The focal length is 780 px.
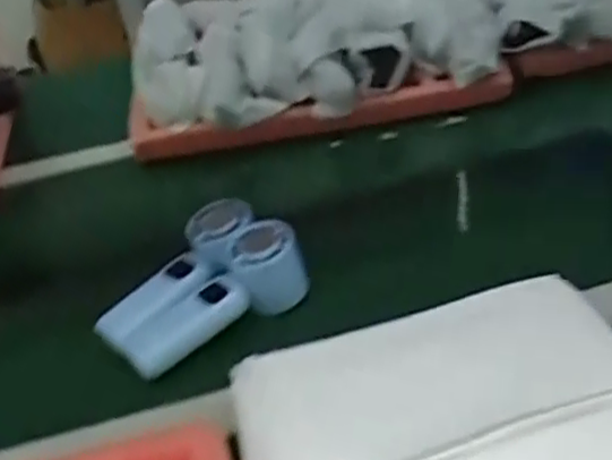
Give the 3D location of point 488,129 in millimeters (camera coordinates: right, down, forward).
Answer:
(205, -113, 875)

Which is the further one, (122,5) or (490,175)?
(122,5)

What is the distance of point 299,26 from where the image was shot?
2.837ft

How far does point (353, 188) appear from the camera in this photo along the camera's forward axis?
0.904 metres

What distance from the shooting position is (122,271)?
0.786 m

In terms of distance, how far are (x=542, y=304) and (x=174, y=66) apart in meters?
0.494

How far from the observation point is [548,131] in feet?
3.091

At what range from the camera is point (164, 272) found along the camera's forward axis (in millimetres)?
620

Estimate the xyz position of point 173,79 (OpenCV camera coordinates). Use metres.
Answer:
(-0.141, -0.160, 0.834)

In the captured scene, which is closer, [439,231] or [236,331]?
[236,331]

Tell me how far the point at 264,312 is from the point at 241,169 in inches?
10.64

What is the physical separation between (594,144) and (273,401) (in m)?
0.482

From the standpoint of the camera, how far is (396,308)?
1.026 metres

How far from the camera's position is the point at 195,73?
2.774ft

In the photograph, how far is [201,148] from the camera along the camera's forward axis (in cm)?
83.4

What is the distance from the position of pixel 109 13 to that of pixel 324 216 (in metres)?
1.544

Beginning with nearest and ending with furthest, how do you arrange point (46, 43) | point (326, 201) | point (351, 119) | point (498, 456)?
point (498, 456)
point (351, 119)
point (326, 201)
point (46, 43)

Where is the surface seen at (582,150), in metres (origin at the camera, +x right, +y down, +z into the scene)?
(0.283, -0.082, 0.796)

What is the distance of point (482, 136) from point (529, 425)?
0.481 metres

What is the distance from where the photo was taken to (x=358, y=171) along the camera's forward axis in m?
0.879

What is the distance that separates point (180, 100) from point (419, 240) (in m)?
0.332

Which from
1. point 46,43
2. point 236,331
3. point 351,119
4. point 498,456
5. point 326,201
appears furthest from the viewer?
point 46,43

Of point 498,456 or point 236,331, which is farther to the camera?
point 236,331
